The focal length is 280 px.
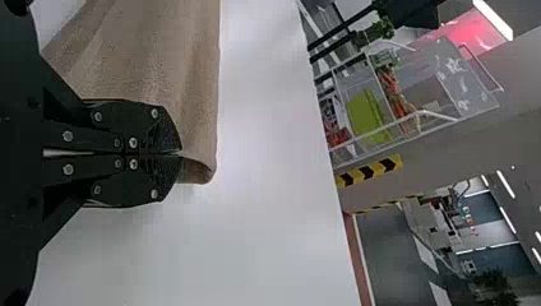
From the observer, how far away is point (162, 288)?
0.243 meters

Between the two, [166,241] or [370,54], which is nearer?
[166,241]

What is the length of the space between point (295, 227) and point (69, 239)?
327mm

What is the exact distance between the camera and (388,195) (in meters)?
2.780

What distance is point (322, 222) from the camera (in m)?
0.548

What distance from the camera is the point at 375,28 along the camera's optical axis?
989.7 cm

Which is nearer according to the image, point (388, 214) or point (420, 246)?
point (388, 214)

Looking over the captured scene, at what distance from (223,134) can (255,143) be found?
0.076 meters

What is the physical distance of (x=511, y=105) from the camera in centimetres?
195.2

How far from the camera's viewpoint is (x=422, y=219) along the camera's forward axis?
22.090 ft

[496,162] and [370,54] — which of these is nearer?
[370,54]

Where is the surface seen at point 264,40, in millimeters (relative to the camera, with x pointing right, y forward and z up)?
(-26, 713, 289)

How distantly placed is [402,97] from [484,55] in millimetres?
1127

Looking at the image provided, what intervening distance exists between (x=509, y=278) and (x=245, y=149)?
13973 millimetres

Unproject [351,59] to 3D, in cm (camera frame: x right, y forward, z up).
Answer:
(58.5, 210.5, 70.6)

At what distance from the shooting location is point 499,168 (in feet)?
8.091

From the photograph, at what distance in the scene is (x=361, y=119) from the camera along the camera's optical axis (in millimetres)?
1856
